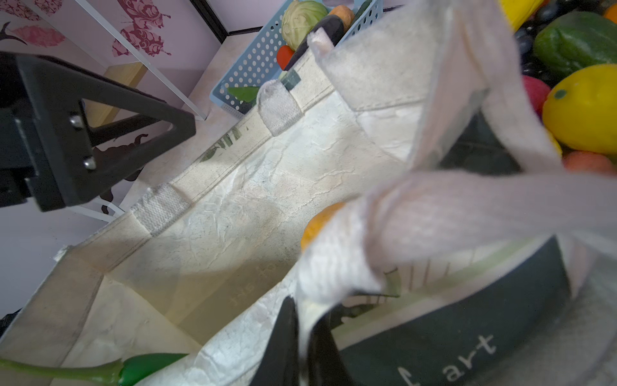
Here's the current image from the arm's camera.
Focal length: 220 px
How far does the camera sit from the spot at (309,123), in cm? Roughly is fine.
18 centimetres.

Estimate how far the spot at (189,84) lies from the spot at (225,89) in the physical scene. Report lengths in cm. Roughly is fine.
34 centimetres.

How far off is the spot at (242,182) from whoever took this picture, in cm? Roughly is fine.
22 centimetres.

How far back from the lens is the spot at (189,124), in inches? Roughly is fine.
6 inches.

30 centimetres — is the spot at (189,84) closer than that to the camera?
No.

